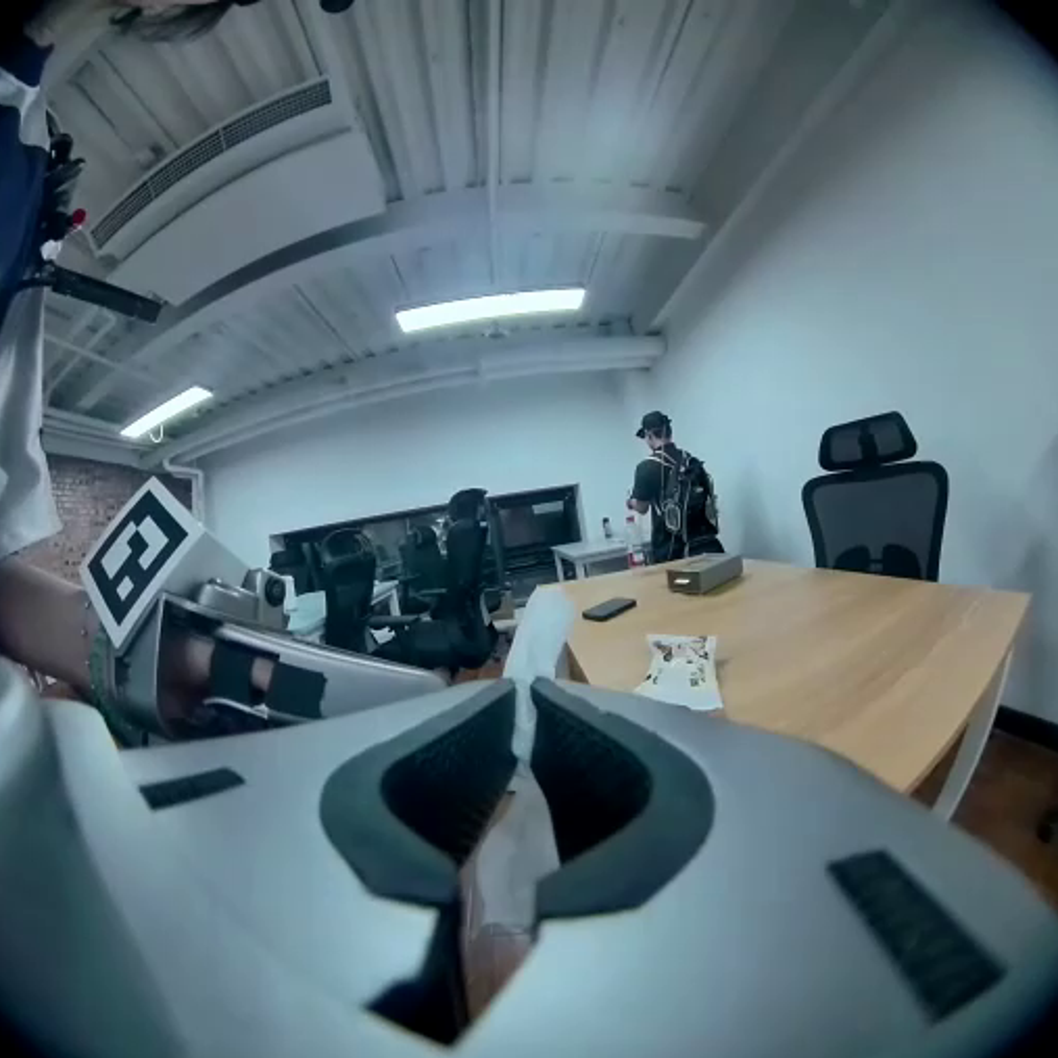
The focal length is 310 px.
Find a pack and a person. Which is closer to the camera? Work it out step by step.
Pack: pixel (685, 664), depth ≈ 38.2 cm
Person: pixel (668, 501), depth ≈ 175.7 cm
Compare the depths: 38.2 < 175.7
Closer: pack
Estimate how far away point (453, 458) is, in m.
3.124
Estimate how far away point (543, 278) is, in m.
2.189
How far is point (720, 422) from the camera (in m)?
2.009
